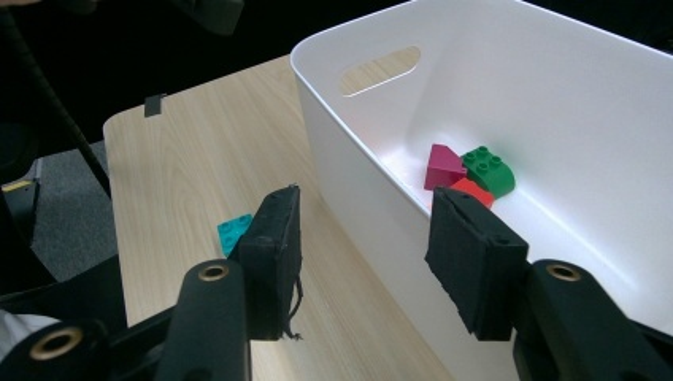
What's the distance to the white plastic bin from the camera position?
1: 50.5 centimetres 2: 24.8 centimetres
2
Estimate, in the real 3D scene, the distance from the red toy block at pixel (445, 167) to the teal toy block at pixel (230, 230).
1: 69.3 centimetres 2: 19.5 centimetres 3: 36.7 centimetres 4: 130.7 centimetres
2
